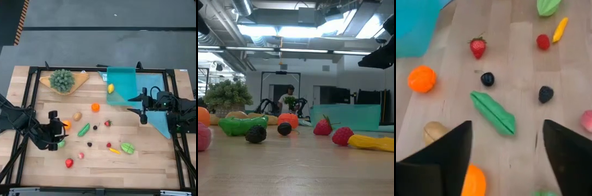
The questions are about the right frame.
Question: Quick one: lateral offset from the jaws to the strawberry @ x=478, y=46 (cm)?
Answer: left 3.0

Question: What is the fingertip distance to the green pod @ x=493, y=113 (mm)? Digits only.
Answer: 154

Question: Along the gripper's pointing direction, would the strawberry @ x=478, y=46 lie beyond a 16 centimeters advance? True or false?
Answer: True.

